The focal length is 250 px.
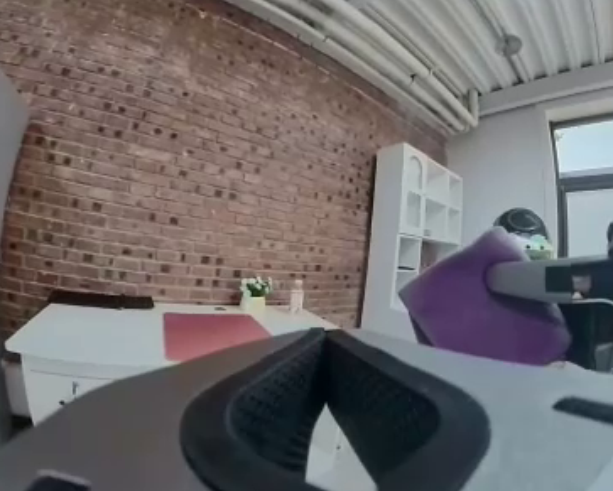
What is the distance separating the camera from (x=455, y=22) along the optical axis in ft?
4.415

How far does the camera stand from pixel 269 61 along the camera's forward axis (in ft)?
4.440

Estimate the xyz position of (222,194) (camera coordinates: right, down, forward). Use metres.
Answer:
(-0.449, -0.261, 1.302)

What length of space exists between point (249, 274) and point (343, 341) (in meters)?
1.373

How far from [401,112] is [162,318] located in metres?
2.456

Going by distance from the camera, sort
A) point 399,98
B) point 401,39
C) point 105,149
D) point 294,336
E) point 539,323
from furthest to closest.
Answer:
point 399,98
point 401,39
point 105,149
point 539,323
point 294,336

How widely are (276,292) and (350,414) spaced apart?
1.465m

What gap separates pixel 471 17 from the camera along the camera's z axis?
4.094 feet

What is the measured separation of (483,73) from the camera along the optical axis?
1.848 m

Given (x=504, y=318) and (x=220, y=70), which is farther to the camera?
(x=220, y=70)

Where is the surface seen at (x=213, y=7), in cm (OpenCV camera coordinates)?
(-59.2, -139.6, 109.8)

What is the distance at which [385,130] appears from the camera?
79.08 inches

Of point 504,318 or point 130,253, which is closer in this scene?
point 504,318

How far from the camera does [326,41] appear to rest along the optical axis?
140.5 centimetres

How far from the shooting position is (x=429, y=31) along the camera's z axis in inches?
58.52

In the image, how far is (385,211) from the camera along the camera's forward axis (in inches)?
69.55

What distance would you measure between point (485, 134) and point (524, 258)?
296.8cm

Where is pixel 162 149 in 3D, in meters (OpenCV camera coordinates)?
(-0.708, -0.450, 1.107)

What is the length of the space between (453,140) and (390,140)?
113.0 centimetres

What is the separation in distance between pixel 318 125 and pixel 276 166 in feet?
1.486

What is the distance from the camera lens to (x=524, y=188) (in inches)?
76.48

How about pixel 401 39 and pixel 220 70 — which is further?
pixel 401 39

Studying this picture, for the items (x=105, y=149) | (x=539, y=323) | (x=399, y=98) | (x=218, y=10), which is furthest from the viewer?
(x=399, y=98)
